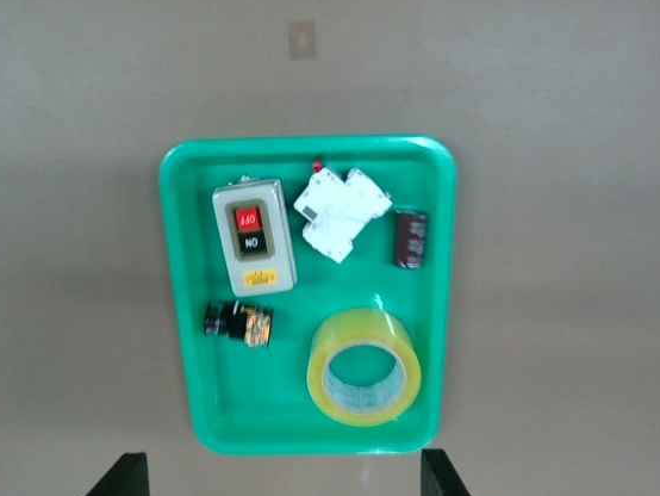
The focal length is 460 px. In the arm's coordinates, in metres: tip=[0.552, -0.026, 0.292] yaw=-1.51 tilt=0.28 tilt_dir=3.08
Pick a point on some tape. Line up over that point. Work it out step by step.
Tape: pixel (363, 405)
Going straight down, the gripper lands at: (314, 245)
Gap right in the image ~ 0.048 m
Gap up in the image ~ -0.168 m
Image right, in the arm's axes = (cos(yaw), sin(yaw)) = (cos(-1.51), sin(-1.51)) = (0.061, -0.998)
Image up, in the arm's axes = (-sin(yaw), cos(yaw)) = (0.998, 0.061)
Move = gap right * image right + gap up * image up = 0.048 * (0.061, -0.998) + (-0.168) * (0.998, 0.061) = (-0.165, -0.058) m
New position = tip + move = (0.552, -0.026) + (-0.165, -0.058) = (0.387, -0.084) m
Distance to move = sqrt((-0.165)**2 + (-0.058)**2) = 0.175 m
Already lined up (within 0.02 m)? 0.175 >= 0.02, so no
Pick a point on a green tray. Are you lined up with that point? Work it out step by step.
Green tray: pixel (253, 405)
Going straight down, the gripper lands at: (314, 245)
Gap right in the image ~ -0.073 m
Gap up in the image ~ -0.195 m
Image right, in the arm's axes = (cos(yaw), sin(yaw)) = (cos(-1.51), sin(-1.51)) = (0.061, -0.998)
Image up, in the arm's axes = (-sin(yaw), cos(yaw)) = (0.998, 0.061)
Move = gap right * image right + gap up * image up = -0.073 * (0.061, -0.998) + (-0.195) * (0.998, 0.061) = (-0.199, 0.061) m
New position = tip + move = (0.552, -0.026) + (-0.199, 0.061) = (0.353, 0.035) m
Distance to move = sqrt((-0.199)**2 + 0.061**2) = 0.208 m
Lined up (within 0.02 m)? 0.208 >= 0.02, so no
